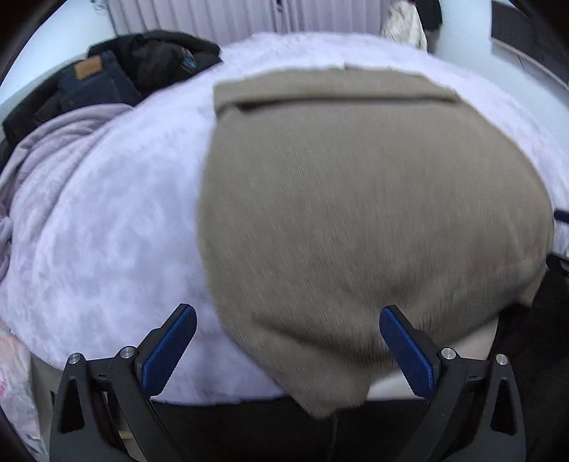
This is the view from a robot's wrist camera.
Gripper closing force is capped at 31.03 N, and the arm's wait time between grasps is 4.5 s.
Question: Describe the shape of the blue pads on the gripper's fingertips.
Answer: Roughly oval, with rounded ends

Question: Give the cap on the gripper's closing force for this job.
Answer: 31.03 N

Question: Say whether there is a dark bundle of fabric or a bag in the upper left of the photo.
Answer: Yes, a dark bundle lies in the upper left.

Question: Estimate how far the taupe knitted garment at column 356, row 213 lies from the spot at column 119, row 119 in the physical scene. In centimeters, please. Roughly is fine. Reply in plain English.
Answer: ~63 cm

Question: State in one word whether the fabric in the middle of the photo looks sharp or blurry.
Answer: Blurry

